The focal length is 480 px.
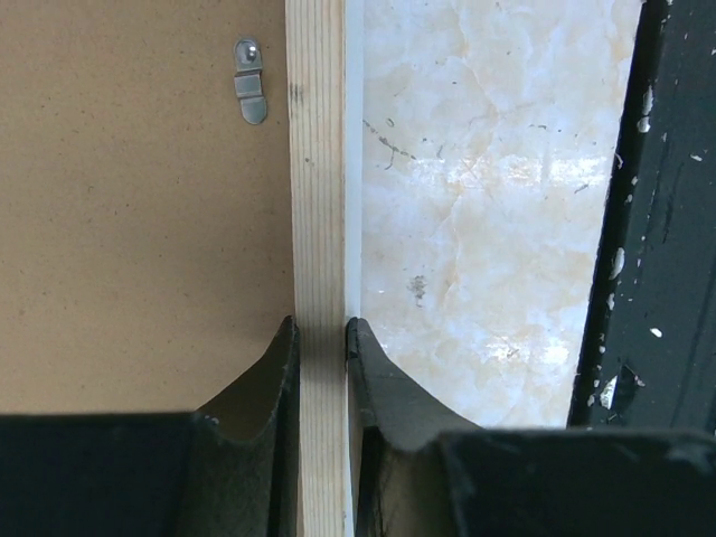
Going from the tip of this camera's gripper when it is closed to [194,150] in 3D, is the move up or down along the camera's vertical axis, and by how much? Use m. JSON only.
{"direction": "up", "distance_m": 0.056}

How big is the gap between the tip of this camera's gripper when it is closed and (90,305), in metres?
0.087

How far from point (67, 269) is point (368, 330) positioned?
0.109 metres

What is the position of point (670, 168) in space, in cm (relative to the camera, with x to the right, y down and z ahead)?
(12.8, -4.1, 20.6)

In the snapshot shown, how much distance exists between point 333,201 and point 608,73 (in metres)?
0.136

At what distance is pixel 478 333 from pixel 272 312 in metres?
0.114

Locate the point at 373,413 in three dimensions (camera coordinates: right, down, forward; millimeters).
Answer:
(2, 24, 82)

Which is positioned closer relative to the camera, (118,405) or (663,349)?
(118,405)

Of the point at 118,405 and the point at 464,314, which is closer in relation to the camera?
the point at 118,405

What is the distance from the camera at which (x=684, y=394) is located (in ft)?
0.779

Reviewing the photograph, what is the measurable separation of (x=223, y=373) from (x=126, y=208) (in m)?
0.065

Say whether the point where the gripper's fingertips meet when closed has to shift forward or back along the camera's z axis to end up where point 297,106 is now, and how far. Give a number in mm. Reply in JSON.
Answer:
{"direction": "back", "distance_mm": 24}

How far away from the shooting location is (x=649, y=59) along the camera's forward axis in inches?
7.64

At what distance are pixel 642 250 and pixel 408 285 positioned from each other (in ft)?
0.335

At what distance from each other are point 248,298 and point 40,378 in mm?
94

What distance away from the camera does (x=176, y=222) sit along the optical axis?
0.503 feet

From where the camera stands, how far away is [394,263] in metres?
0.222

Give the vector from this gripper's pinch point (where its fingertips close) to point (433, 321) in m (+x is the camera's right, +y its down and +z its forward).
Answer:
(0.045, 0.006, 0.082)

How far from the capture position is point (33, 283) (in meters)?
0.166

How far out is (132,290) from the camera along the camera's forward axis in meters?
0.161

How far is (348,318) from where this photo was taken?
0.488 feet

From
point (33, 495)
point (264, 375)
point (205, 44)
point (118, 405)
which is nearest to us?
point (33, 495)

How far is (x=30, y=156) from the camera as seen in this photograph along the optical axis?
0.155 m

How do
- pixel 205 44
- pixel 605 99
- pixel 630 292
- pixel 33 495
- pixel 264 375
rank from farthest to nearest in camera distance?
pixel 630 292 → pixel 605 99 → pixel 205 44 → pixel 264 375 → pixel 33 495

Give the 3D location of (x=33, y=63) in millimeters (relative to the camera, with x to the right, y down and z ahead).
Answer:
(-104, -66, 147)

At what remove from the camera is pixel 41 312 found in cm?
16.8

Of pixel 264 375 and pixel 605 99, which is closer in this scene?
pixel 264 375
